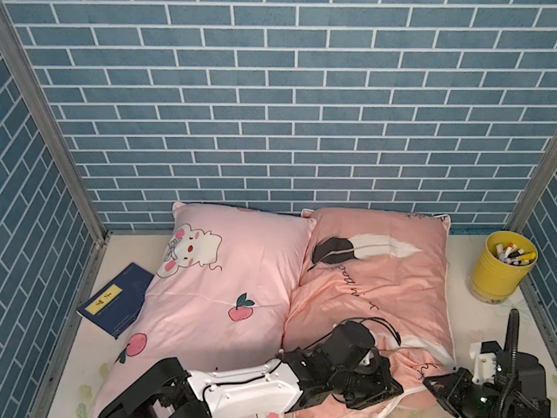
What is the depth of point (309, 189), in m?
1.158
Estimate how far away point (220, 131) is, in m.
1.023
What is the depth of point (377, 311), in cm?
94.7
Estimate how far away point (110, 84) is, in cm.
93.5
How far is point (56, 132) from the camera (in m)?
1.004
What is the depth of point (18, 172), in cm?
90.2
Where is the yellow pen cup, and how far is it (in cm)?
(506, 260), 99.0 cm
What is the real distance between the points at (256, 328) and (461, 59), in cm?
70.4
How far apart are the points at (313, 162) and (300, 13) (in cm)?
34.5
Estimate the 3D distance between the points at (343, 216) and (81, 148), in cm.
67.6
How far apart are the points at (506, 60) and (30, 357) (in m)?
1.197
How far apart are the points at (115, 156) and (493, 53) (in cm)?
88.3
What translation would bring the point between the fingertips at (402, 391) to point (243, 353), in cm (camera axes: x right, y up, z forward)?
-30.1, 6.1, 6.0
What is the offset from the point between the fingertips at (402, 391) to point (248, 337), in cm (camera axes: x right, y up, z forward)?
-29.4, 8.8, 8.5
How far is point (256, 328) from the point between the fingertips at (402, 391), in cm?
31.9
